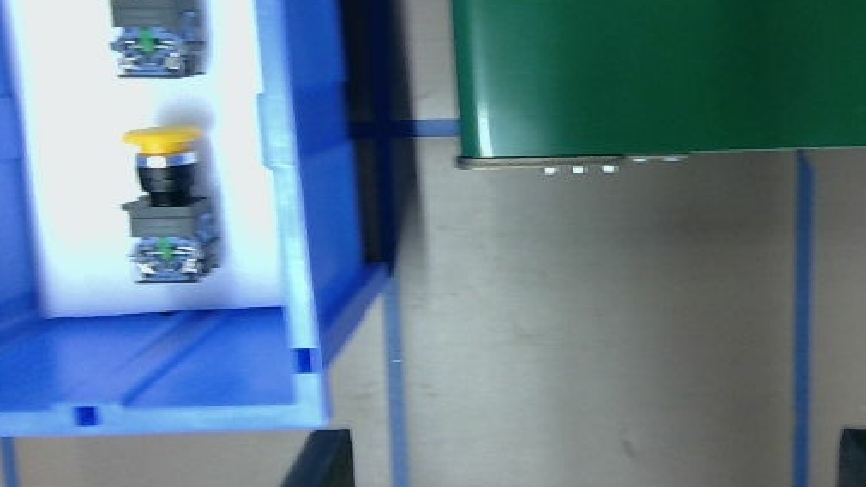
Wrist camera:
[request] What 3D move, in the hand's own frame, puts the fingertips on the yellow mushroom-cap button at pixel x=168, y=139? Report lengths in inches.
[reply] Left 7.9in, then up 1.6in, then forward 9.6in
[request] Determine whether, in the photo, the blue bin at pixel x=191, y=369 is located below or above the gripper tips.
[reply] Above
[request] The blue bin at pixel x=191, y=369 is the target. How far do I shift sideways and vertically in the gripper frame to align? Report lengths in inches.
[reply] Left 6.9in, then down 2.4in
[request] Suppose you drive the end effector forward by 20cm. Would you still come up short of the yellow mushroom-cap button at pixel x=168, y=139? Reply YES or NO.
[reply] YES
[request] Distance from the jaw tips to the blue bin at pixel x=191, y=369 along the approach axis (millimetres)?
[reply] About 198mm
